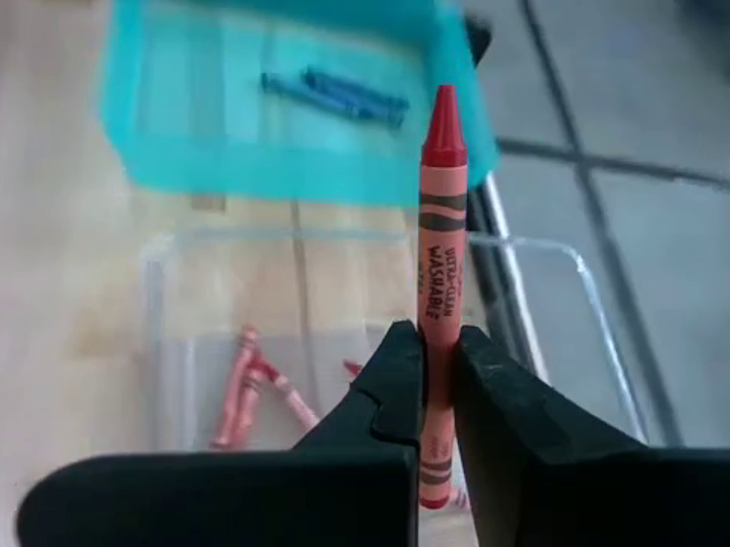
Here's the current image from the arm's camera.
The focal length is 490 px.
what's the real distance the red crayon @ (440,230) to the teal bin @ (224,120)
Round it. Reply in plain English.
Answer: They're about 33 cm apart.
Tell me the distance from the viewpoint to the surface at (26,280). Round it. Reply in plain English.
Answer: Roughly 29 cm.
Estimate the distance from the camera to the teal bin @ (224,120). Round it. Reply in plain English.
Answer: Roughly 37 cm from the viewpoint.
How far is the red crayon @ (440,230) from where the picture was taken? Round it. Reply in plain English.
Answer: 9 cm from the camera.
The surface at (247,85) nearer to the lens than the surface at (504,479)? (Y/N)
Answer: N
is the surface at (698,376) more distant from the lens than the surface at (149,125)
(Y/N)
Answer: Y
